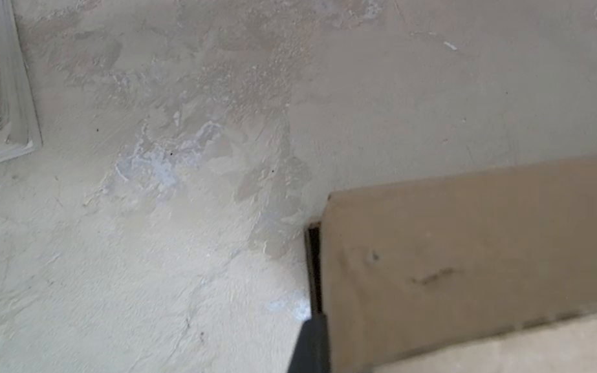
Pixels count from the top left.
Give me the depth of the surface at (275, 9). Report lengths in inches. No need to be exact.
=> 11 inches
Along the viewing direction, how far away is the surface at (353, 114) (inches)? No need to be exact.
=> 11 inches
If I'm looking through this camera, how far away is the surface at (271, 28) (inches)? No need to be exact.
=> 11 inches
distance from camera to the surface at (114, 66) (inches)? No need to be exact.
=> 11 inches
distance from camera to the surface at (348, 90) (inches)? No need to be exact.
=> 11 inches
I'd like the distance from the camera to the surface at (515, 66). Report lengths in inches. No need to be exact.
=> 11 inches
How far away from the viewer does the surface at (579, 111) sit (inches)? No need to be exact.
=> 11 inches
